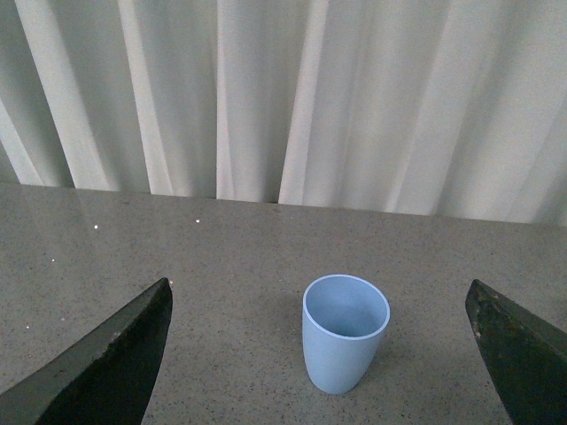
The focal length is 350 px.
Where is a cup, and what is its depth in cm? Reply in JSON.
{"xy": [345, 309], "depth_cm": 37.1}
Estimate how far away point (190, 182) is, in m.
0.673
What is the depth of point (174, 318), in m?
0.427
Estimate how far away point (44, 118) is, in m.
0.632
